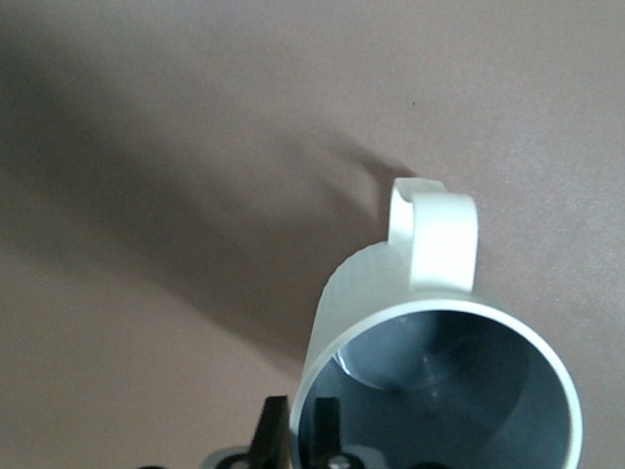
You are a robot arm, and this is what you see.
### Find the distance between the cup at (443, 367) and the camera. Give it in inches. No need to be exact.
Roughly 8 in.

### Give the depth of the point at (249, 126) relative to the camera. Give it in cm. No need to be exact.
Roughly 21 cm.

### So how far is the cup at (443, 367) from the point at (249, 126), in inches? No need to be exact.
Roughly 5 in.

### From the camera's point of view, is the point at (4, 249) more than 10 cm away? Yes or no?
Yes.

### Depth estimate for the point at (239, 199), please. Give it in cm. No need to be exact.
Roughly 22 cm.

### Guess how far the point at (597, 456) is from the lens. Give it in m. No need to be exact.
Roughly 0.23 m.

